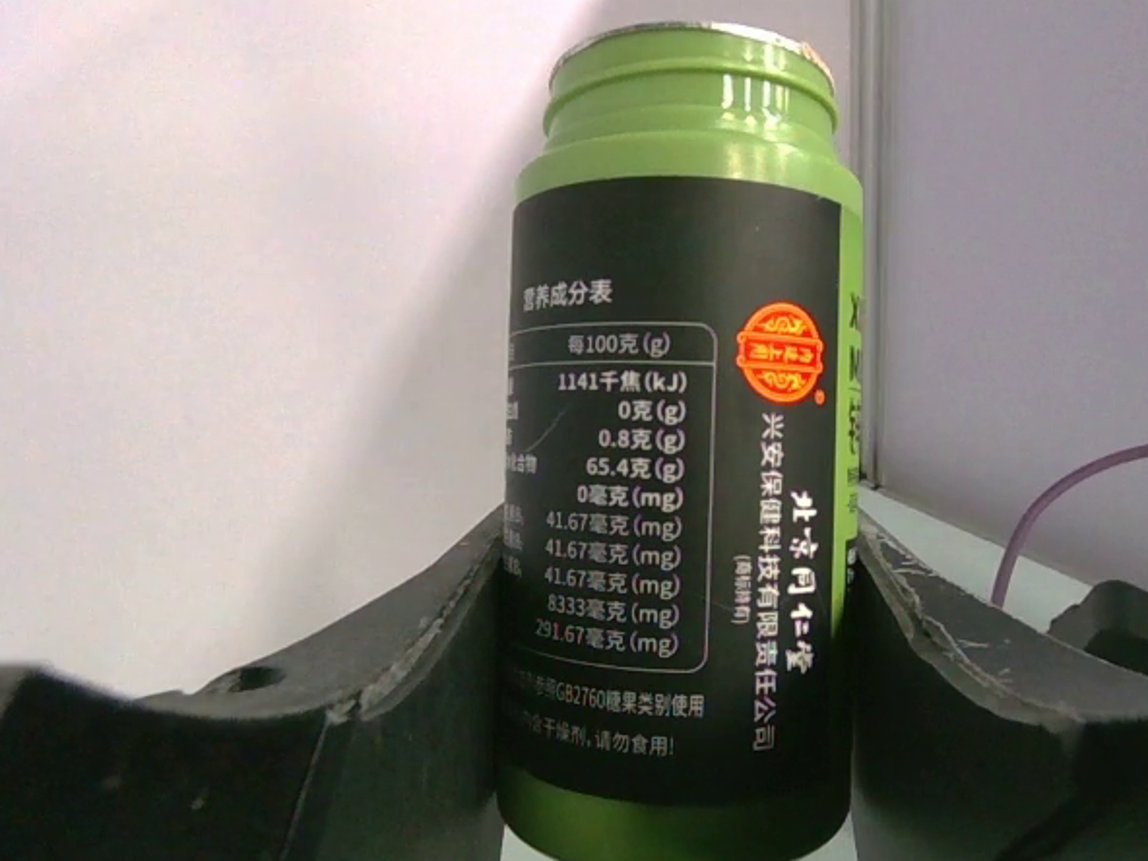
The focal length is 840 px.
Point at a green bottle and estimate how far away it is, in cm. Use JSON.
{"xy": [689, 196], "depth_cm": 9.7}
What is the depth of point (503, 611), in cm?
11.0
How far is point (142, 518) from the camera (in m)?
0.588
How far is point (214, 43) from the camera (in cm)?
55.1
